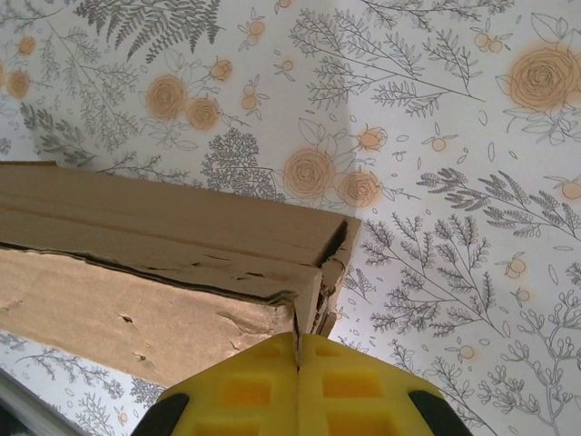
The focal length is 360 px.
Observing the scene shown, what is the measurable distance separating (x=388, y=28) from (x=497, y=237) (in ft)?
0.560

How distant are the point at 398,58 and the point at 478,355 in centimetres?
22.1

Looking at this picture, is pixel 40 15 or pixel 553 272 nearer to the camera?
pixel 553 272

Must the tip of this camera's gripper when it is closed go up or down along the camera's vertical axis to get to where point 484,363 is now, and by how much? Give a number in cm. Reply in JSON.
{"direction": "down", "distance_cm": 6.6}

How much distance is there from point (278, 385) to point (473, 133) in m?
0.239

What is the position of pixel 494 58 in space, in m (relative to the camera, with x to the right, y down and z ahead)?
(0.140, -0.111, 0.244)

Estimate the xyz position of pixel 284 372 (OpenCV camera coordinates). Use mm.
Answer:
(-2, 31, 71)

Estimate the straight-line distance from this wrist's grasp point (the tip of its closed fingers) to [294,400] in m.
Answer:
0.031

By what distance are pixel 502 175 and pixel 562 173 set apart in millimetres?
36

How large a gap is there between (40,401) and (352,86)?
0.421 m

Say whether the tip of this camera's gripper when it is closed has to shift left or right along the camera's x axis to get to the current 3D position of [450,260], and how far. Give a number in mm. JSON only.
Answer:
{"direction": "right", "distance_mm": 111}

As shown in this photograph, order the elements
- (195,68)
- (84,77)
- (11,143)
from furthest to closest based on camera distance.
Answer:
1. (11,143)
2. (84,77)
3. (195,68)

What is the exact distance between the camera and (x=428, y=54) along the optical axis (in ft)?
0.837

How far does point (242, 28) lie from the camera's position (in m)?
0.293

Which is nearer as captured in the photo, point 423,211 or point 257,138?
point 423,211

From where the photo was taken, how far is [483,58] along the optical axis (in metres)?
0.246

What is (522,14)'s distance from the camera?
0.786 ft

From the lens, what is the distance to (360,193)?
0.879 feet

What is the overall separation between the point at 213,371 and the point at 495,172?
0.241 m

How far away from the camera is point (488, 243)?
24.5cm

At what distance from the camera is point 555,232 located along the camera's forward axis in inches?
9.22

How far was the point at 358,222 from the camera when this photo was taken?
0.266m

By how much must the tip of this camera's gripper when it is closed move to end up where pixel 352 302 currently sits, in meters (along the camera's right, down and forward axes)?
(0.044, 0.028, 0.176)

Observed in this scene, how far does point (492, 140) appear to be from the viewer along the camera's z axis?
24.4 centimetres

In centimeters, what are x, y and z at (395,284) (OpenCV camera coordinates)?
(7.5, 4.9, 26.1)

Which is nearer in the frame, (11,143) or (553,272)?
(553,272)

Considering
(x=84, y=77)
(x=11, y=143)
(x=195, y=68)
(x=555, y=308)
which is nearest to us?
(x=555, y=308)
